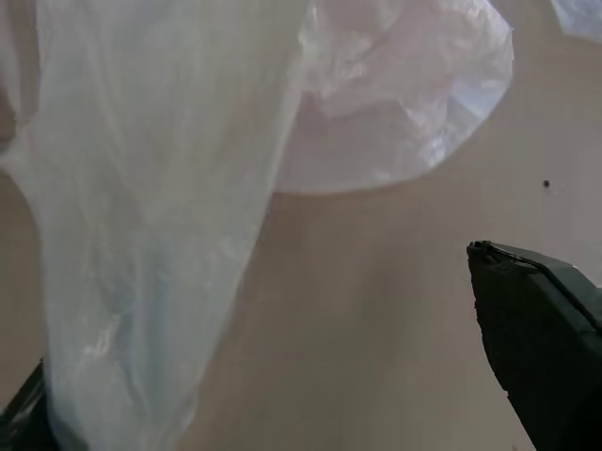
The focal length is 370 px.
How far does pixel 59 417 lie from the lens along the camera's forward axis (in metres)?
0.066

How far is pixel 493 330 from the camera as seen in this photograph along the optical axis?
0.276ft

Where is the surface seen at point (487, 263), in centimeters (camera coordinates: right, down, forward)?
(4.6, 0.9, 8.8)

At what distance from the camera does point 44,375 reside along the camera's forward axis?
7.2 centimetres

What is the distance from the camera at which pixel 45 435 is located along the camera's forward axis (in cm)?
6.4

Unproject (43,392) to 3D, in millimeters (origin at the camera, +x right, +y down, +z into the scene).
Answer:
(-46, 31, 67)

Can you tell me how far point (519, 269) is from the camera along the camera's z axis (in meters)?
0.076

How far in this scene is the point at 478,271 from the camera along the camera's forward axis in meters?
0.090

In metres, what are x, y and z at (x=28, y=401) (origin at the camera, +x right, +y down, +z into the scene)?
(-0.048, 0.032, 0.066)

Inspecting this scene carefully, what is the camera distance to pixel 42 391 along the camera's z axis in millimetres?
67

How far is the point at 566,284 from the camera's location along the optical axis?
0.069 metres

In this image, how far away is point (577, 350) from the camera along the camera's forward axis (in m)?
0.060
